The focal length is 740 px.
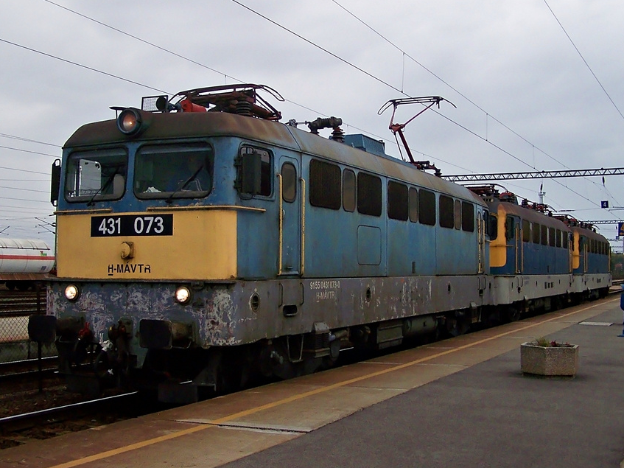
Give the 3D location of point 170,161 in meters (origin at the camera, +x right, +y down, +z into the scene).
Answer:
(-1.71, -0.88, 8.90)

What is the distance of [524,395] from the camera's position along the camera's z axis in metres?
8.91

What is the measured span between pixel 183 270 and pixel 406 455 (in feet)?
11.6

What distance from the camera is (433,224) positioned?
14.5 meters

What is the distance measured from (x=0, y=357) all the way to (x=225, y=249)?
705cm

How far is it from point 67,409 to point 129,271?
178 cm

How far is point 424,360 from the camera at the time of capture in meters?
12.3

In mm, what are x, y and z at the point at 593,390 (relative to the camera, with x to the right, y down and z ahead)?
(3538, 1964, 9323)

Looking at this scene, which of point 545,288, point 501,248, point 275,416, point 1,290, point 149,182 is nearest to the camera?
point 275,416

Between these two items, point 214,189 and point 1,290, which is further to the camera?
point 1,290

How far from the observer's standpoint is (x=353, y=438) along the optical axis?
6.68 m

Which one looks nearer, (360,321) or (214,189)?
(214,189)

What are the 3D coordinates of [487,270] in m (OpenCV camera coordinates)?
(4.25, 0.89, 17.95)

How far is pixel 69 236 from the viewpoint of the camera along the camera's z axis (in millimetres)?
9332

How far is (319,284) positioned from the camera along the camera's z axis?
1006 cm

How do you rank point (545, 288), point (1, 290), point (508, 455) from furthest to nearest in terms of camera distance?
point (1, 290) → point (545, 288) → point (508, 455)

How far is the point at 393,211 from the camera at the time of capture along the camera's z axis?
497 inches

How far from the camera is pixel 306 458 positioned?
235 inches

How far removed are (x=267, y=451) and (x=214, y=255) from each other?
275 cm

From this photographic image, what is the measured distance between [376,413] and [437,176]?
8795 mm

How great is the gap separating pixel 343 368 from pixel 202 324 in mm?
3594

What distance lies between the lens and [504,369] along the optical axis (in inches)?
433

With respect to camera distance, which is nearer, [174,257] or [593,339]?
[174,257]
